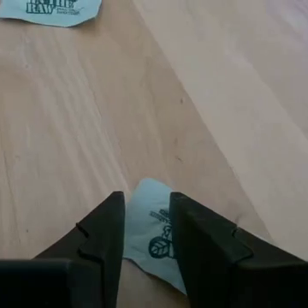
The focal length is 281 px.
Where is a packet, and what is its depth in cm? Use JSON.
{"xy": [145, 196], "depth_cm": 11.4}
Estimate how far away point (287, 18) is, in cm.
18.8
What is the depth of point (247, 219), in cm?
11.3
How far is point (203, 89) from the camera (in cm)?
14.7
